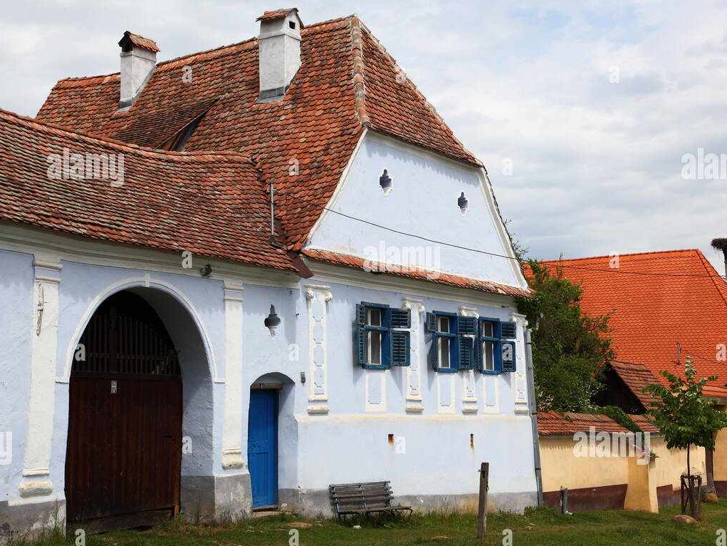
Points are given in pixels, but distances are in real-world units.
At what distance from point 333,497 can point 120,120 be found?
1081cm

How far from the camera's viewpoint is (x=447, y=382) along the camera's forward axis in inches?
812

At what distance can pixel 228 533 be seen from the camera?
15.1 meters

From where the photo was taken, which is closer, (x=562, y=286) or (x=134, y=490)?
(x=134, y=490)

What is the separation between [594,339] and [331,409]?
15766mm

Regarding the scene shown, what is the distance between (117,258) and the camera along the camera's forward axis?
47.8ft

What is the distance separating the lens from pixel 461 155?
21664 millimetres

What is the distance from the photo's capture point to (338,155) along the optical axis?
18.8 meters

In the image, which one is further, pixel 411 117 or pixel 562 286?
pixel 562 286

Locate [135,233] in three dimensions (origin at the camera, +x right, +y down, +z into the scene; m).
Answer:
(-3.25, -0.56, 14.65)

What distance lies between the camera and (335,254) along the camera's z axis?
713 inches

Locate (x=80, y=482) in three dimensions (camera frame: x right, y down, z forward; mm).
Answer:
(-4032, 2987, 14557)

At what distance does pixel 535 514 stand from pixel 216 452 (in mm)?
8518

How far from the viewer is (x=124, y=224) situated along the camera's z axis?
14.7m

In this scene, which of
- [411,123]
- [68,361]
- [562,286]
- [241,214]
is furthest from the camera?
[562,286]

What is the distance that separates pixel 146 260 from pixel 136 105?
9981mm

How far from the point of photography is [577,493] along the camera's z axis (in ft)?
76.4

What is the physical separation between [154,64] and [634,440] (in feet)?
49.6

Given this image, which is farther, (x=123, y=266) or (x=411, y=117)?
(x=411, y=117)

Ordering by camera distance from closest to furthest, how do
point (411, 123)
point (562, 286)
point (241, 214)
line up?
point (241, 214) → point (411, 123) → point (562, 286)

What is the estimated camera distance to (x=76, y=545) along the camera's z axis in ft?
43.2

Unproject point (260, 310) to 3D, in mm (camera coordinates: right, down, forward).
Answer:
(-1703, 618, 16832)

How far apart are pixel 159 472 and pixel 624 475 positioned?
13.1 metres
